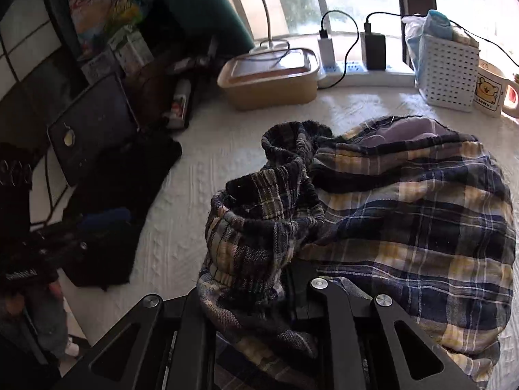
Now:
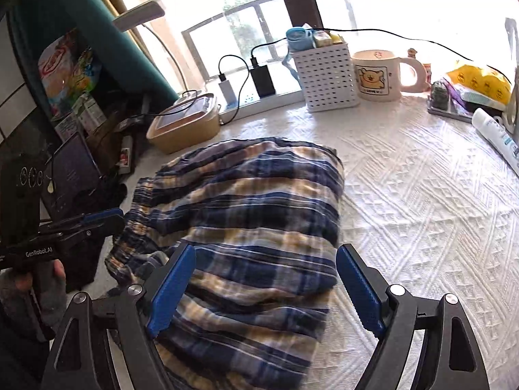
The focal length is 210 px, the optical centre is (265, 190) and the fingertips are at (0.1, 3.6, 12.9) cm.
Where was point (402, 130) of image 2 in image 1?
[513, 156]
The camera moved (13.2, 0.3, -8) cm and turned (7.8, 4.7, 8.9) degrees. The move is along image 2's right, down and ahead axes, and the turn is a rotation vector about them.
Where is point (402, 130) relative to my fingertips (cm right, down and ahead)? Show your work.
In image 1: (513, 156)
Lens distortion: too large to triangulate
Depth: about 24.2 cm
Right of the camera: about 19.4 cm
Down from the camera: about -8.5 cm
Offset = (right, down, depth) - fingertips = (19.4, -8.5, 24.2) - (0.1, 3.6, 12.9) = (19.3, -12.1, 11.3) cm
Would the fingertips close on that exact spot? no
